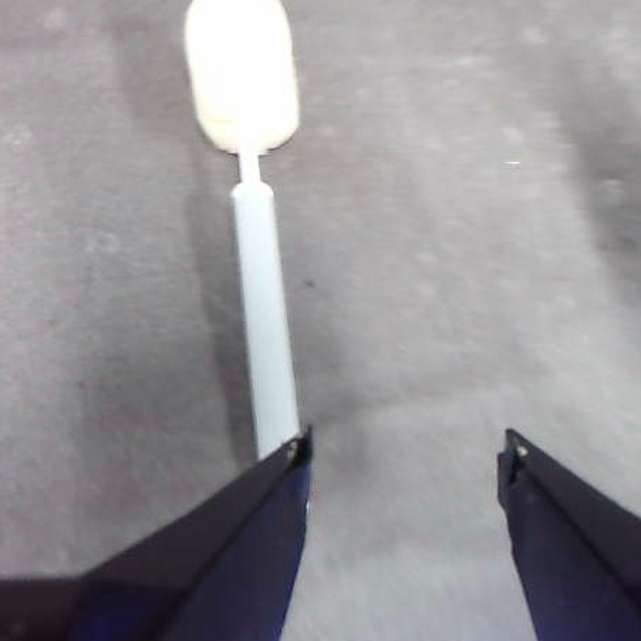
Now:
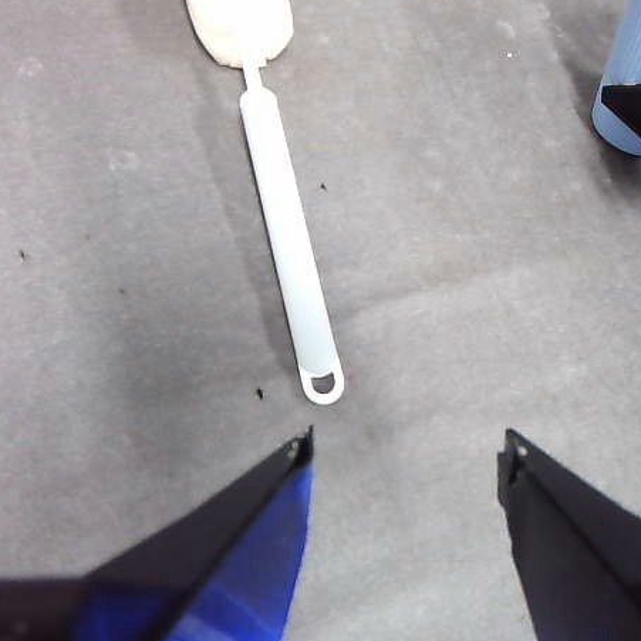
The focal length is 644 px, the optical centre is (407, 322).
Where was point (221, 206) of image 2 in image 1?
[199, 298]
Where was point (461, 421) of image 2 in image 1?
[429, 555]
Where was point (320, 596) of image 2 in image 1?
out of view
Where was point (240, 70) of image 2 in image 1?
[237, 157]
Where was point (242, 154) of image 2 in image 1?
[229, 244]
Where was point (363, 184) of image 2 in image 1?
[351, 284]
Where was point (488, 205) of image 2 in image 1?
[478, 316]
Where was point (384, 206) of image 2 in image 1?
[371, 309]
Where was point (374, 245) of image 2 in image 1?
[356, 350]
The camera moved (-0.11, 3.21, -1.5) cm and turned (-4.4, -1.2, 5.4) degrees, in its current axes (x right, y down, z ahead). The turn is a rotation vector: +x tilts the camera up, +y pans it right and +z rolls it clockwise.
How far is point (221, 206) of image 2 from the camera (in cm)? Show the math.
Same point in image 1: (199, 298)
Lens distortion: small
Without the rotation = (199, 298) rotated by (4.4, 1.2, -5.4) degrees = (209, 268)
Disparity in y = 268 − 206 = 62 px
Pixels from centre = 268 − 322 = -54 px
Depth = (focal length × move down − pixels from centre × move ahead) / disparity = (644 × 3.21 − (-54) × (-1.5)) / 62 = (2067.24 − 81) / 62 = 1986.24 / 62 = 32.0 cm
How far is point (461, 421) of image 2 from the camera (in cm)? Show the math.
Same point in image 1: (429, 555)
Lens distortion: small
Without the rotation = (429, 555) rotated by (4.4, 1.2, -5.4) degrees = (461, 497)
Disparity in y = 497 − 421 = 76 px
Pixels from centre = 497 − 322 = 175 px
Depth = (focal length × move down − pixels from centre × move ahead) / disparity = (644 × 3.21 − 175 × (-1.5)) / 76 = (2067.24 − (-262.5)) / 76 = 2329.74 / 76 = 30.7 cm
